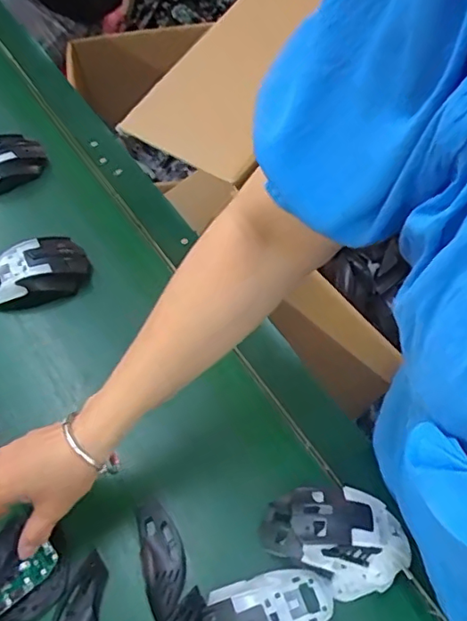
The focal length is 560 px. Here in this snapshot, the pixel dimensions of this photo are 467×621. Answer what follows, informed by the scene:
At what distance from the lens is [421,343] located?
0.248 metres

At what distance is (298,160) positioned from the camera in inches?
10.76

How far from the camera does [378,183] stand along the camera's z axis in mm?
249

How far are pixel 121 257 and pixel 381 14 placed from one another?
1.542 ft

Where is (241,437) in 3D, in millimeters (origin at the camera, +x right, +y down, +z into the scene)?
(8, 129, 558)

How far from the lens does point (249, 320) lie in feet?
1.391

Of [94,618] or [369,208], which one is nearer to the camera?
[369,208]

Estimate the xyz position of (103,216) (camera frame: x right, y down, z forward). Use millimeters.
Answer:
(-159, -115, 694)

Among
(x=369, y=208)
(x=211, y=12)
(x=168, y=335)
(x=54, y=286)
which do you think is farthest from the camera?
(x=211, y=12)

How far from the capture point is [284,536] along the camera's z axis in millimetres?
462

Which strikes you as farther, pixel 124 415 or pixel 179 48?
pixel 179 48

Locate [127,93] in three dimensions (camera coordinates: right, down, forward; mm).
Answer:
(-274, -562, 1480)

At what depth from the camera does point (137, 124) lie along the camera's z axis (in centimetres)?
69.3

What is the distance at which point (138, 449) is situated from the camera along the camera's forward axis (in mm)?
536

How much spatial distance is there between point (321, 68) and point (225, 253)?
0.540 feet

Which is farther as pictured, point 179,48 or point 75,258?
point 179,48

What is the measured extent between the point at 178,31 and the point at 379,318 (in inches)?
37.97

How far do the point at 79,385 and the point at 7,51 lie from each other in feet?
2.004

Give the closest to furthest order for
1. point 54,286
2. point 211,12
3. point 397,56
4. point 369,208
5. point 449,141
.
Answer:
point 449,141 → point 397,56 → point 369,208 → point 54,286 → point 211,12

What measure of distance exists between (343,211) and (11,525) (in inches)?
15.73

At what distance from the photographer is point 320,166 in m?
0.270

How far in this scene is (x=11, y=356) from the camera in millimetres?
589

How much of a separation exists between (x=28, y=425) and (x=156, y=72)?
116.7 cm
